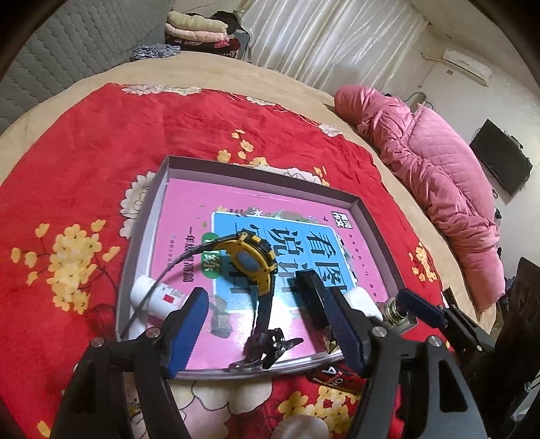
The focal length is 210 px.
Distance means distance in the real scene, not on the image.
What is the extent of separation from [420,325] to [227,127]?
46.8 cm

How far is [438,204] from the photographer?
544 millimetres

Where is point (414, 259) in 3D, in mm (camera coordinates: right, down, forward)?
(302, 48, 346)

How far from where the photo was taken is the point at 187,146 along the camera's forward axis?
0.26 m

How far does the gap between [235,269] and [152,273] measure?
7.7 centimetres

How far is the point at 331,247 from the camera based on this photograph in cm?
26.3

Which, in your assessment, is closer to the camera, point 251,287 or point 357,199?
point 251,287

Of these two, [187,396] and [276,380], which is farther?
[276,380]

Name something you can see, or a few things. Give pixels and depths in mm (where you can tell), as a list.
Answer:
- pink book [189, 206]: 218 mm
- grey tray [259, 174]: 263 mm
- red floral blanket [84, 162]

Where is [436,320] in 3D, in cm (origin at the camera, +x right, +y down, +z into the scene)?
(15.3, 7.6, 13.0)

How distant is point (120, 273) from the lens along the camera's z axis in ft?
0.47

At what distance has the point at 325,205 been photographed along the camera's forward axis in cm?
31.8

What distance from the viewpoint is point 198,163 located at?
23.2 cm

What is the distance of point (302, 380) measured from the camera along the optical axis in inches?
5.92

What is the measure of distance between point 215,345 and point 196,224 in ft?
0.40

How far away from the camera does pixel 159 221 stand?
0.19 m

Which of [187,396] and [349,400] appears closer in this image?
[187,396]

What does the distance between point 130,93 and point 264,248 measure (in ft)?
1.62
